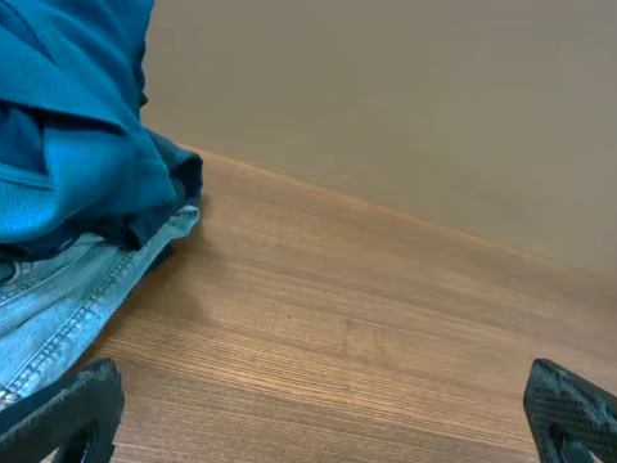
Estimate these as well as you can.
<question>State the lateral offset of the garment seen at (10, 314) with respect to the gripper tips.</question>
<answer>0.186 metres to the left.</answer>
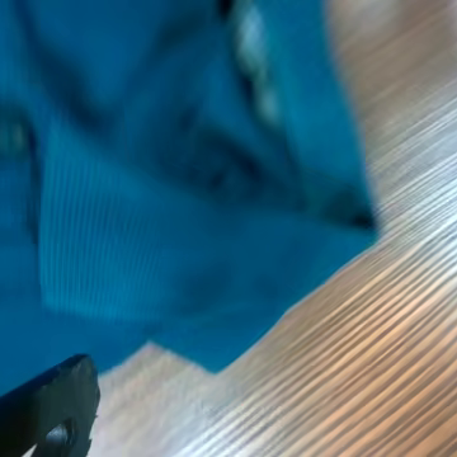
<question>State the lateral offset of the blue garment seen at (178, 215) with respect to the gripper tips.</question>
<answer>0.048 metres to the left.</answer>
